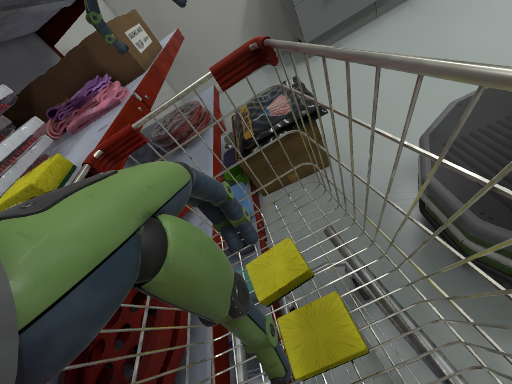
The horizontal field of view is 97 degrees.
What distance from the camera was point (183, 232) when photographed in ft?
0.27

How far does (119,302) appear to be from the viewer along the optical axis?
0.06 metres

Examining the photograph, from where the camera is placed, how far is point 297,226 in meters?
1.01

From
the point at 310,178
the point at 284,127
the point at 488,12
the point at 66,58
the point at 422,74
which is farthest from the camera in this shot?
the point at 488,12

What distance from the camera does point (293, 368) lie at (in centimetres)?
26.6

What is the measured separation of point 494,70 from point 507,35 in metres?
1.69

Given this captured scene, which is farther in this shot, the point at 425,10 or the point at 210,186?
the point at 425,10

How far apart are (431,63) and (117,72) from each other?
0.79 m

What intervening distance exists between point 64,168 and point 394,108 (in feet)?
4.46

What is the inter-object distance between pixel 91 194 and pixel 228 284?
0.06 metres

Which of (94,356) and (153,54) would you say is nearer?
(94,356)

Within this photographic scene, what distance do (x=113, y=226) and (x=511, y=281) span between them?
805 millimetres

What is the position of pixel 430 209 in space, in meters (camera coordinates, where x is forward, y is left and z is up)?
(0.677, -0.517, -0.052)

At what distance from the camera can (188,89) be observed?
30.8cm

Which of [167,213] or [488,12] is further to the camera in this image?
[488,12]

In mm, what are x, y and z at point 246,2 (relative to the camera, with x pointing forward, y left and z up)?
(2074, 86, 1719)

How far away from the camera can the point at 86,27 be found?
157.2cm

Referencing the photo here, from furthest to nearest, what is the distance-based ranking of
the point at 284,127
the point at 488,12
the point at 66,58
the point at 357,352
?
the point at 488,12
the point at 284,127
the point at 66,58
the point at 357,352

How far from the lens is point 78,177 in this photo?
0.954 feet

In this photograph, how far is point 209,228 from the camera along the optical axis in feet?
2.00

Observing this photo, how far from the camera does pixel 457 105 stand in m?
0.69

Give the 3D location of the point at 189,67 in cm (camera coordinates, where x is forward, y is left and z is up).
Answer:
(237.1, 69.0, 129.2)

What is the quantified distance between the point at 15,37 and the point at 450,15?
2.35 metres
